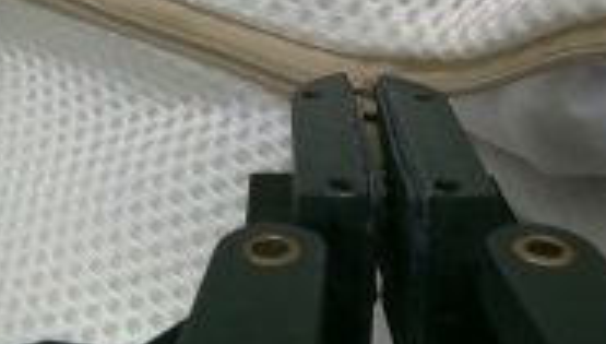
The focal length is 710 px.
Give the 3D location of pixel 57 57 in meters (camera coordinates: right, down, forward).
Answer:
(-0.051, -0.024, 0.145)

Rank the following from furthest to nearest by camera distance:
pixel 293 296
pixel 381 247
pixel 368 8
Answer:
1. pixel 368 8
2. pixel 381 247
3. pixel 293 296

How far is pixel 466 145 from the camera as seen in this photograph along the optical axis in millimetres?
86

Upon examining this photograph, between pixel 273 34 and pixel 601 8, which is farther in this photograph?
pixel 273 34

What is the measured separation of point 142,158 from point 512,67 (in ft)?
0.235

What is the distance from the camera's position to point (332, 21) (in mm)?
114

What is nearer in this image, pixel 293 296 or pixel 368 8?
pixel 293 296

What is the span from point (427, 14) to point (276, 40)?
25 mm

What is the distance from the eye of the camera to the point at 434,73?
107 millimetres

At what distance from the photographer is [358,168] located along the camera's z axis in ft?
0.270

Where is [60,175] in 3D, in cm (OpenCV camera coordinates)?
(-5.0, 0.0, 14.6)

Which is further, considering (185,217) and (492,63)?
(185,217)

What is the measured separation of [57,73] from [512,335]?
0.113m

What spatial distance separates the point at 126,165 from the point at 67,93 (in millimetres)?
24

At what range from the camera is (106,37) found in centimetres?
13.5

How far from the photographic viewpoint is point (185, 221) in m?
0.127

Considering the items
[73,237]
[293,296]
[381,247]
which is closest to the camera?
[293,296]

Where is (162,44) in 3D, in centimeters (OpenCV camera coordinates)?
(-2.5, -2.3, 12.4)

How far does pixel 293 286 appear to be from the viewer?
6.7 cm

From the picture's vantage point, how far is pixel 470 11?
102mm

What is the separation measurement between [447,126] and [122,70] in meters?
0.073

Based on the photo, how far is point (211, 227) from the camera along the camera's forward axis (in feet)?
0.407
